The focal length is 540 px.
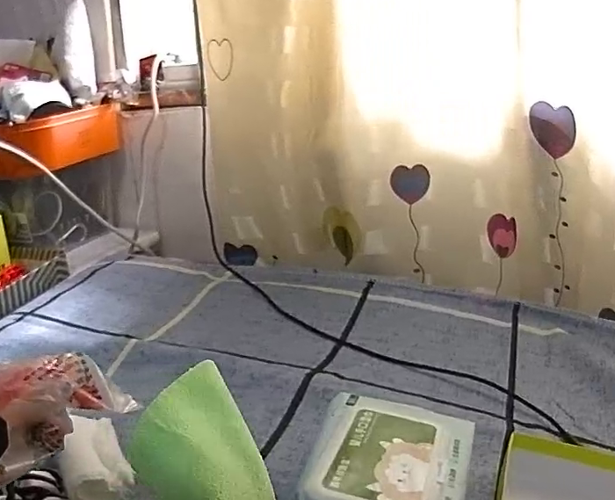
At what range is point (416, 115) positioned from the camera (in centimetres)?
58.8

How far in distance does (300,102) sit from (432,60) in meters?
0.157

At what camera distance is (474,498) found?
1.039ft

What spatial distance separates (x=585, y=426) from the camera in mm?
395

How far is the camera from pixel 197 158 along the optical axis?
79.0 cm

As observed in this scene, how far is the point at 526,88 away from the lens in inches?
22.72

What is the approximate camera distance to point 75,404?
154mm

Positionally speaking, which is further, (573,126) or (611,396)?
(573,126)

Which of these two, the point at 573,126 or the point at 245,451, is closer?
the point at 245,451

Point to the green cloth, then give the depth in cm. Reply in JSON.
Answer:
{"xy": [220, 466], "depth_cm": 11.3}

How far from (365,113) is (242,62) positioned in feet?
0.481

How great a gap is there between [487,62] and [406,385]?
0.375 meters

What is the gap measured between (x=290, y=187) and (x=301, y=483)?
44.3cm

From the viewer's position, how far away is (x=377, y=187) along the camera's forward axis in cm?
61.8

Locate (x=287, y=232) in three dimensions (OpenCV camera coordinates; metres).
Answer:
(-0.024, -0.022, 0.676)

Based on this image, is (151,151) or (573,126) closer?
(573,126)

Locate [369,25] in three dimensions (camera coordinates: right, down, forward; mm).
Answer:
(75, -258, 574)

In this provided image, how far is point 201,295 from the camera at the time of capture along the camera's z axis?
59.3 cm
